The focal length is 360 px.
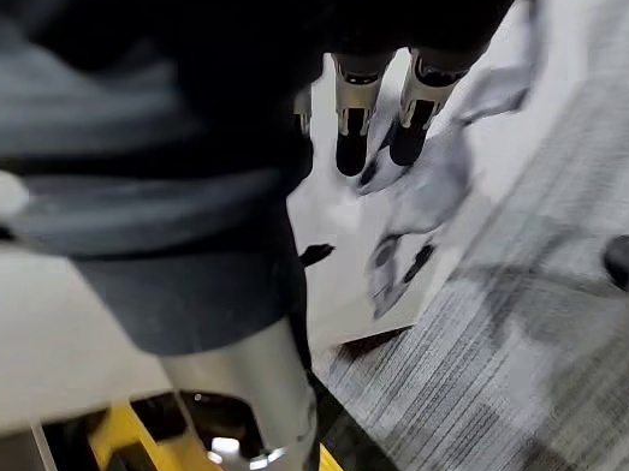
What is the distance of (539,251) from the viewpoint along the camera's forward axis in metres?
0.512

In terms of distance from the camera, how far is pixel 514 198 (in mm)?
536

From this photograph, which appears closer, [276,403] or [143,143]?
[143,143]

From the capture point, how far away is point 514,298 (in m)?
0.528

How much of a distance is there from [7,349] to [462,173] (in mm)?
395

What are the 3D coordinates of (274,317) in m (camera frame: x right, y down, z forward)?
(-0.007, 0.015, 0.068)

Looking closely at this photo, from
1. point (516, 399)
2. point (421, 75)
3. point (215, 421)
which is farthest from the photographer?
point (516, 399)

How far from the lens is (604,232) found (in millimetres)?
468

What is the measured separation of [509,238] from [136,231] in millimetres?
579

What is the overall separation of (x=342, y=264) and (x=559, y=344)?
37.9cm

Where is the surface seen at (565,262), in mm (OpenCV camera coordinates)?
(347, 38, 491)

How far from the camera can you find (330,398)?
0.708 m

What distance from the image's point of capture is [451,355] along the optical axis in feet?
1.885

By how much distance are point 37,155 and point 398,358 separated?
2.123ft

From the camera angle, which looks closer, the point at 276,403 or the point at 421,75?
the point at 276,403

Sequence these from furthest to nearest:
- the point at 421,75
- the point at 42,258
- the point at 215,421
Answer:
1. the point at 42,258
2. the point at 421,75
3. the point at 215,421

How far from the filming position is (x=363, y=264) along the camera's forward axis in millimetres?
342

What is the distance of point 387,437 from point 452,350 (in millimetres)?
201

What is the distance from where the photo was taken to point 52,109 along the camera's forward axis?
4.4cm

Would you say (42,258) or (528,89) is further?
(528,89)

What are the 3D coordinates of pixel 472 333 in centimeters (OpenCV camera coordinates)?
(24.4, 15.2, 55.8)

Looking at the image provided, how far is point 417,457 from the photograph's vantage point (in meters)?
0.601

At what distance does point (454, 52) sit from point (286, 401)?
0.083 metres
